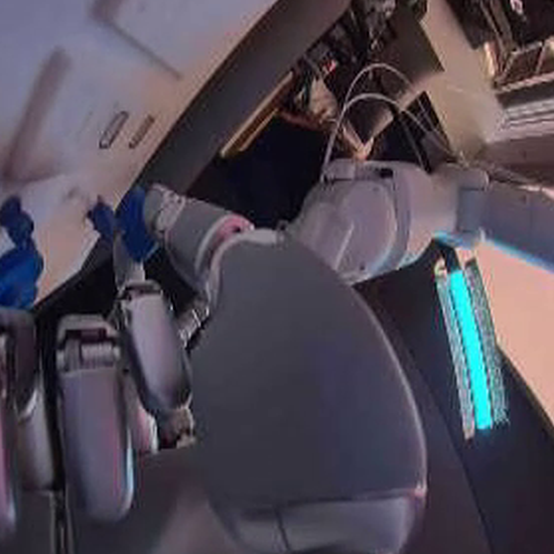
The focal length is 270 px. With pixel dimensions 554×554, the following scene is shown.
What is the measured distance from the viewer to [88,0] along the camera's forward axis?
56mm

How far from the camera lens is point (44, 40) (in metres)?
0.051

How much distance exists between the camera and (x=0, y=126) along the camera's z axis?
5.3 cm

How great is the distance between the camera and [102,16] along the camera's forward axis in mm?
66

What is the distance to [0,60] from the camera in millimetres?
40

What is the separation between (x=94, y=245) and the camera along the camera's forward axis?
0.270 meters

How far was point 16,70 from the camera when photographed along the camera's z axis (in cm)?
4.7

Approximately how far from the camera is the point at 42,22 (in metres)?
0.046

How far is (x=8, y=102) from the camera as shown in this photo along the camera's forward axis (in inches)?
2.01
